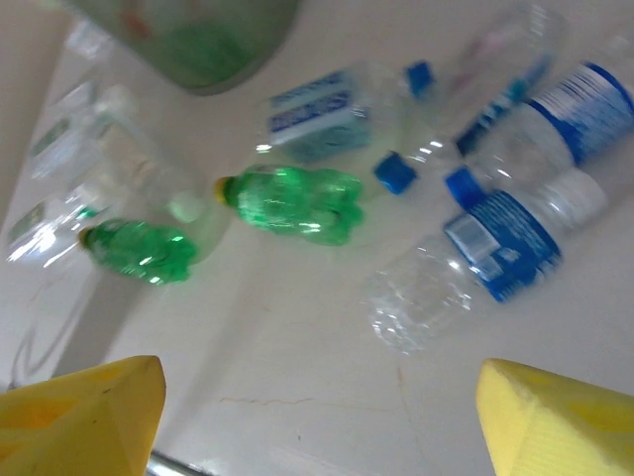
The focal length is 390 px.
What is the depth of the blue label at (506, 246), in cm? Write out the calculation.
Physical size ≈ 5.9 cm
Edge pixels: (476, 205), (534, 283)
Size in the image = sqrt((534 - 476)^2 + (283 - 205)^2) = 97 px
Depth = focal length * physical size / size in the image = 390 * 5.9 / 97 = 23.7 cm
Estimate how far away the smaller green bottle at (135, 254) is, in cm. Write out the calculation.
Physical size ≈ 5.7 cm
Edge pixels: (132, 276), (142, 222)
Size in the image = sqrt((142 - 132)^2 + (276 - 222)^2) = 55 px
Depth = focal length * physical size / size in the image = 390 * 5.7 / 55 = 40.4 cm
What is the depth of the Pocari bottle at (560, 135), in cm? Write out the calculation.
Physical size ≈ 5.3 cm
Edge pixels: (533, 98), (582, 164)
Size in the image = sqrt((582 - 533)^2 + (164 - 98)^2) = 82 px
Depth = focal length * physical size / size in the image = 390 * 5.3 / 82 = 25.2 cm
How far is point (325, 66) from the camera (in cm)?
40.9
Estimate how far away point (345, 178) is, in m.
0.309
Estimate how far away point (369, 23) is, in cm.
39.8
